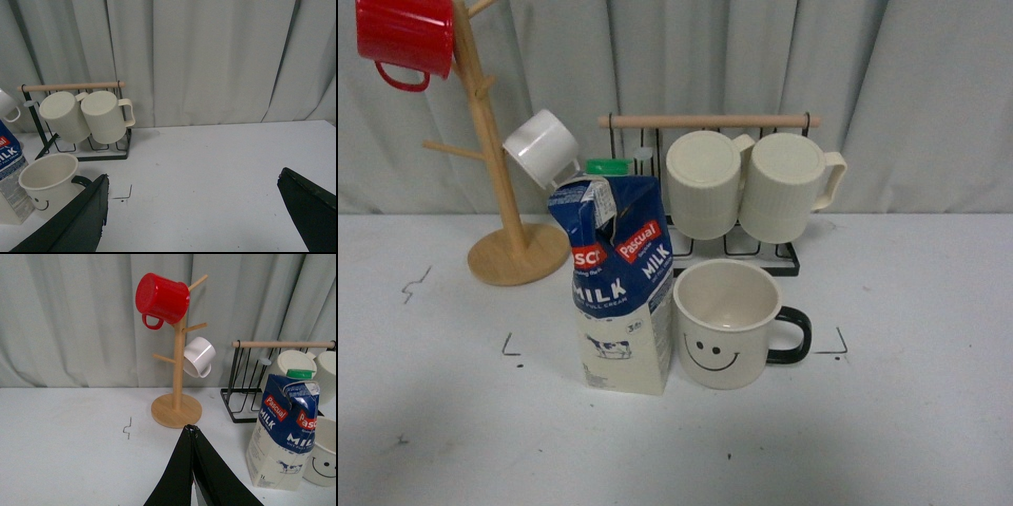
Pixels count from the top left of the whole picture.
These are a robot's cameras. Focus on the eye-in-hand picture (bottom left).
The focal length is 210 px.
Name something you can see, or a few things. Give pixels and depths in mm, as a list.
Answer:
- milk [286,432]: 285 mm

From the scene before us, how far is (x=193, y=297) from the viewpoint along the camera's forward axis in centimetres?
44.6

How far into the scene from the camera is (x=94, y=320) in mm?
469

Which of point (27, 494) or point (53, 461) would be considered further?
point (53, 461)

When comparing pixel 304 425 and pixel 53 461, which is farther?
pixel 53 461

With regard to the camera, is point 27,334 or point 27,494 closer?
point 27,494

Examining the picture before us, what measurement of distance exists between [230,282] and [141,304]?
0.213 m

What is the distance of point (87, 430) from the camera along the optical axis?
0.469 meters

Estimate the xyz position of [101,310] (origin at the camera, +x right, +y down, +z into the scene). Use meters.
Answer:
(-0.147, -0.160, 0.461)

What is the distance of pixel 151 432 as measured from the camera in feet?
1.529

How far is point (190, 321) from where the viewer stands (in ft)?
1.586

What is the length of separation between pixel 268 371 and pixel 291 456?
21.7 centimetres

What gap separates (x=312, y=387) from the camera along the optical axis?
0.260 metres

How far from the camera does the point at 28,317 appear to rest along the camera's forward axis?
464 millimetres

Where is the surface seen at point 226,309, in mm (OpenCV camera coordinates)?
(132, -166, 472)

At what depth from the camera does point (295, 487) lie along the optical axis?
0.341m

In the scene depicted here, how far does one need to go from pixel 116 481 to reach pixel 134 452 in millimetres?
69

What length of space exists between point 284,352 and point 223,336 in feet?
0.466
